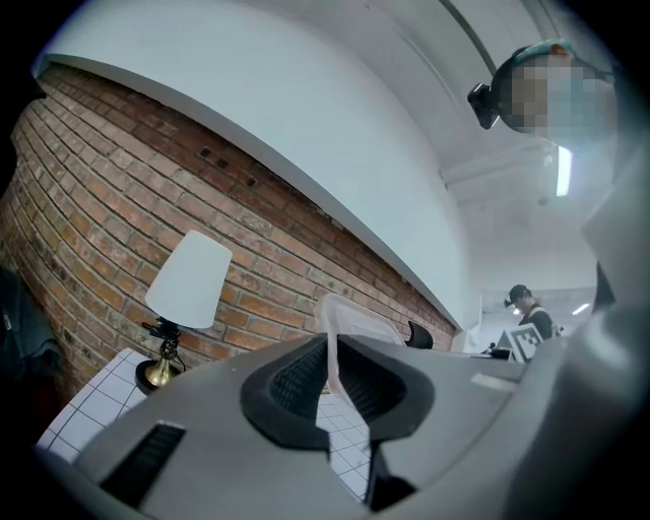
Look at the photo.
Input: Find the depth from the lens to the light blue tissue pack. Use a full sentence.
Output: I can't see the light blue tissue pack here.
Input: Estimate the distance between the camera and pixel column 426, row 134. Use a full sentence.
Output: Pixel column 426, row 134 is at a depth of 1.259 m.
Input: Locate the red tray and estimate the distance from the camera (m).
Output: This image doesn't seem to have a red tray in it.
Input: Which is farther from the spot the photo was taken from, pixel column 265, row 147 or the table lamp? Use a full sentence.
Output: From the camera's viewpoint, the farther of pixel column 265, row 147 and the table lamp is pixel column 265, row 147.
